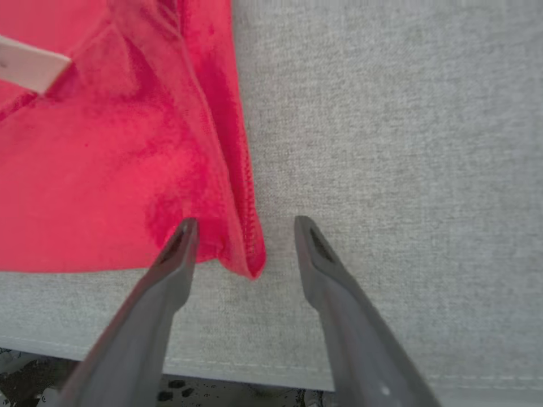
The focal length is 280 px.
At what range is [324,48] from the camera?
0.110 meters

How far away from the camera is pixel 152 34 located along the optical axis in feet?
0.365

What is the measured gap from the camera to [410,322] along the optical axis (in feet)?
0.368

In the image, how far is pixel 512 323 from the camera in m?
0.108

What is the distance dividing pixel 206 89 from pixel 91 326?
13.0cm

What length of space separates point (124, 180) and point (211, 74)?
2.43 inches

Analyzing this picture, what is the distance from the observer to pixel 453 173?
103 millimetres

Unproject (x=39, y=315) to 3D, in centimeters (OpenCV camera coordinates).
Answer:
(-12.6, 6.1, 13.5)

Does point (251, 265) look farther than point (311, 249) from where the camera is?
Yes

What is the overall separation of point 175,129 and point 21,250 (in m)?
0.109

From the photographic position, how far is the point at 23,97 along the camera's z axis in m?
0.126

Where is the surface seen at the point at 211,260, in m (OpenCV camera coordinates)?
(-0.026, 0.025, 0.120)

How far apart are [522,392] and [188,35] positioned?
0.189 metres

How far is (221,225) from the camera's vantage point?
115 mm

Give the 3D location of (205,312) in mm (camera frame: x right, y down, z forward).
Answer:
(-29, 49, 122)

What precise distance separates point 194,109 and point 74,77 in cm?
6.3

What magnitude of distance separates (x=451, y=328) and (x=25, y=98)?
21.8 centimetres

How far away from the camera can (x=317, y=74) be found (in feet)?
0.360

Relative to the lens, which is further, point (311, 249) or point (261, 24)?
point (261, 24)

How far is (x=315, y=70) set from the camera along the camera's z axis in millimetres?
110
